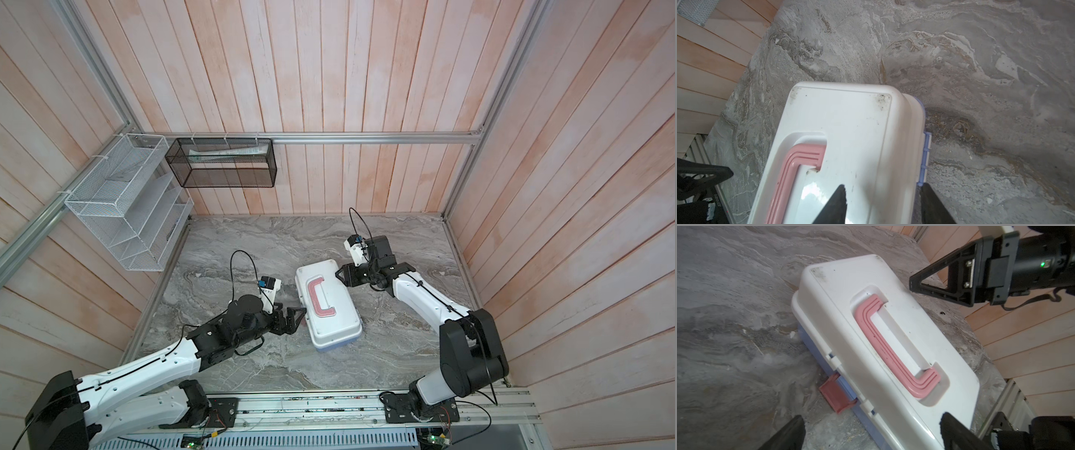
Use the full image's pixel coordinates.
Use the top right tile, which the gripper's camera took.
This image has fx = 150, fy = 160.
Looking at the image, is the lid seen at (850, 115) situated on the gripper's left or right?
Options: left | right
left
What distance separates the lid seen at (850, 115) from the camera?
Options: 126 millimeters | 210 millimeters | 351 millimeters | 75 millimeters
126 millimeters
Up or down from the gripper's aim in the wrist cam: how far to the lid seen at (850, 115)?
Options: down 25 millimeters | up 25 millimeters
up 25 millimeters
